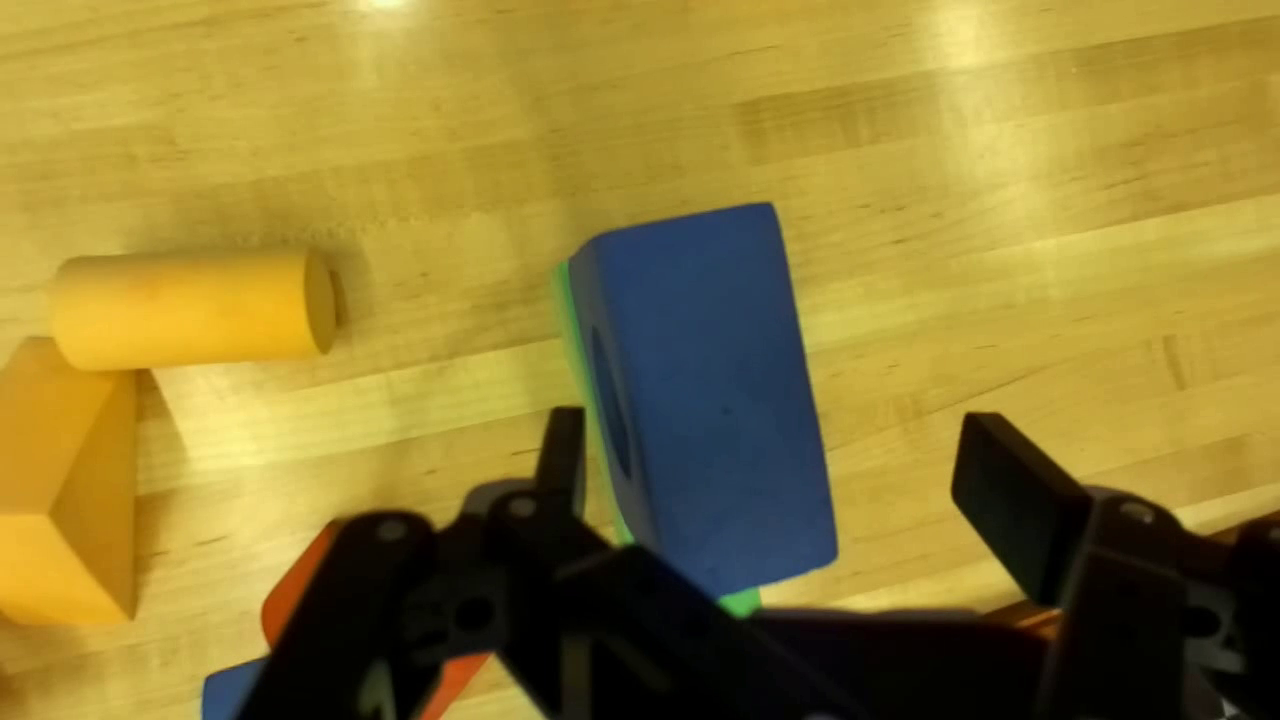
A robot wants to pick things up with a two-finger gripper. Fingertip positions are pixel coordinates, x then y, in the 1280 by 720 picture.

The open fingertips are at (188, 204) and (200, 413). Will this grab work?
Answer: Yes

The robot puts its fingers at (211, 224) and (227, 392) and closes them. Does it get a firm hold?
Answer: Yes

